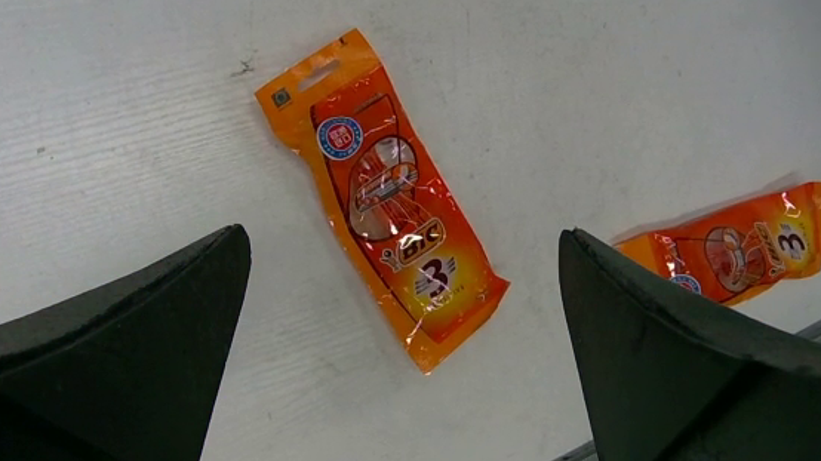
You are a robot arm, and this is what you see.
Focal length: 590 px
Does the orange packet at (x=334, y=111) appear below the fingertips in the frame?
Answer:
no
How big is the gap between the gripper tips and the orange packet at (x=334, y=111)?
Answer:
17.4 centimeters
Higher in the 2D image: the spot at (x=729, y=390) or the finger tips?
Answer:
the finger tips
